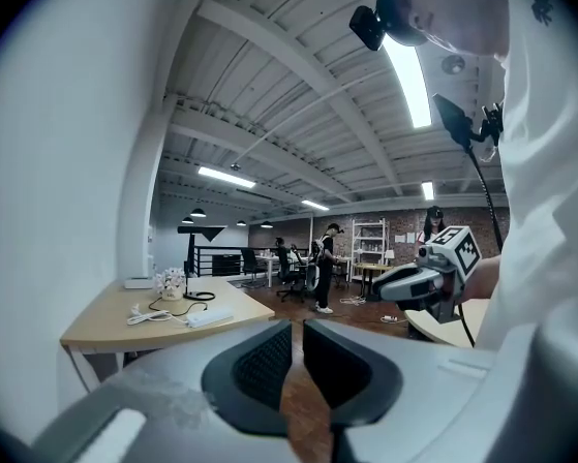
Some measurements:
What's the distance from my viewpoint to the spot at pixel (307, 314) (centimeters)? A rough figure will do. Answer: 226 cm
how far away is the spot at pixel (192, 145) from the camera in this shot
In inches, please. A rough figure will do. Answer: 105 in
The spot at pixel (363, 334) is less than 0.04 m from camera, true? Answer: no
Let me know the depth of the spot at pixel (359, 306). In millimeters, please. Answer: 2557 mm
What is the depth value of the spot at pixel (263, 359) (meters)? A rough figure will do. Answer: 0.07 m
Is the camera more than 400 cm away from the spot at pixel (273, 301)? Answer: no
